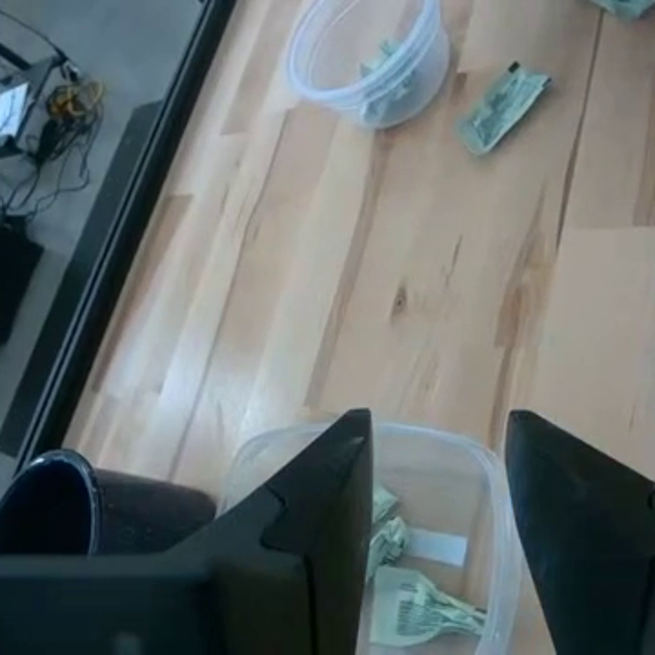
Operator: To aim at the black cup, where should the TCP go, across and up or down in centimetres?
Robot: Left: 18.7 cm and down: 13.7 cm.
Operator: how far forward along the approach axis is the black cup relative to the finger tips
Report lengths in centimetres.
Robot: 16.8 cm.
